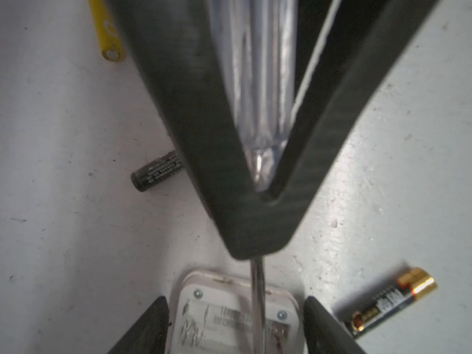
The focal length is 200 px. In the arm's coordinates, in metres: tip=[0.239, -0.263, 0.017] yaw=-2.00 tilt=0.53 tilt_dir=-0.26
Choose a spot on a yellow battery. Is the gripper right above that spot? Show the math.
Yellow battery: at (109, 39)
Going straight down, the gripper lands at: (230, 303)
Gap right in the picture ≈ -0.059 m
Gap up in the picture ≈ 0.122 m
Picture right, in the arm's axes = (cos(yaw), sin(yaw)) = (cos(-2.00), sin(-2.00)) = (-0.416, -0.909)
Picture up, in the arm's axes = (-sin(yaw), cos(yaw)) = (0.909, -0.416)
Move = gap right * picture right + gap up * picture up = -0.059 * (-0.416, -0.909) + 0.122 * (0.909, -0.416) = (0.135, 0.003) m
Target = tip + move = (0.239, -0.263) + (0.135, 0.003) = (0.374, -0.260) m
Length of the move = sqrt(0.135^2 + 0.003^2) = 0.135 m
Lined up (within 0.02 m)? 0.135 >= 0.02, so no
